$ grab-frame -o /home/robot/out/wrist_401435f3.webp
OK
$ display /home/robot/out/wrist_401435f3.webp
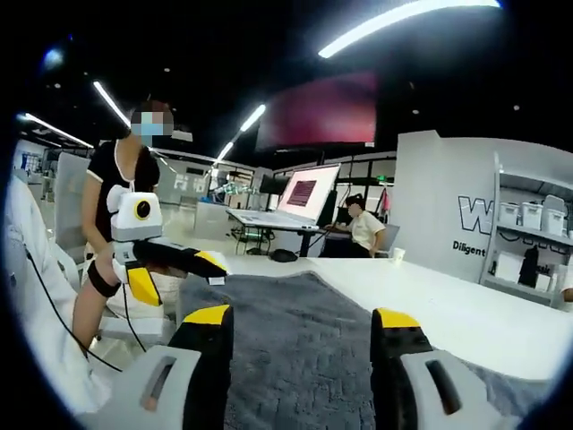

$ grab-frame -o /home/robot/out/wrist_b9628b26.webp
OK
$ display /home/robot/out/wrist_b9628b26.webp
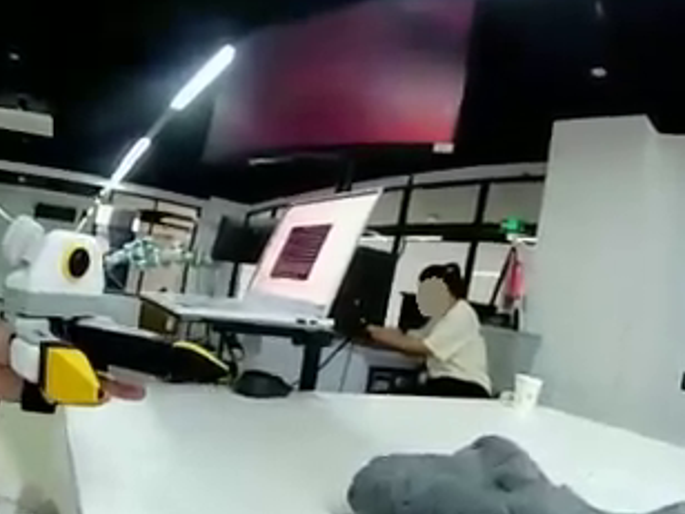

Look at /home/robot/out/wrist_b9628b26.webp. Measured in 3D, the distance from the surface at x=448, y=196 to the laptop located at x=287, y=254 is 3.93 m.
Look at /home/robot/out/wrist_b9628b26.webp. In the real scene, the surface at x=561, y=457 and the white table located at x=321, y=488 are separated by 0.43 m, point to point.
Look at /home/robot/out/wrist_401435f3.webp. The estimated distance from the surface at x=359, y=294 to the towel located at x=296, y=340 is 0.26 m.
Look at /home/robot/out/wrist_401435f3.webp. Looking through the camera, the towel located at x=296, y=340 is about 0.22 m away.
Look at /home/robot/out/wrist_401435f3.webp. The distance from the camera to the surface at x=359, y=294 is 0.43 m.
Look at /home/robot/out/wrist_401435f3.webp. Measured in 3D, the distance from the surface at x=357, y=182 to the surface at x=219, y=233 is 3.30 m.
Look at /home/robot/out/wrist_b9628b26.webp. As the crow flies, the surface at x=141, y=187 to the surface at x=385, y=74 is 5.86 m.
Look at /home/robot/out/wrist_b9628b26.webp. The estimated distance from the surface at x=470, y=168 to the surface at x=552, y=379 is 2.48 m.
